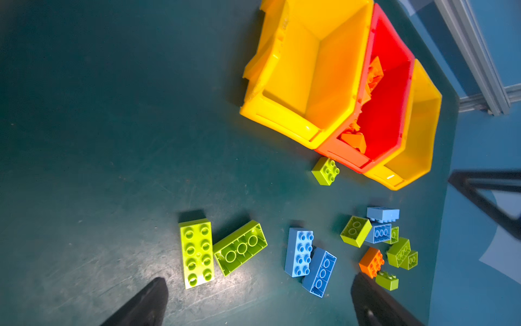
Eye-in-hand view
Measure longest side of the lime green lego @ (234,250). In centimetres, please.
Maybe 6 centimetres.

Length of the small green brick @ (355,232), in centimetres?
About 5 centimetres.

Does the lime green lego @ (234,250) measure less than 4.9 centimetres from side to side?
yes

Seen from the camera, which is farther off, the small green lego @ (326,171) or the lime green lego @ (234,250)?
the small green lego

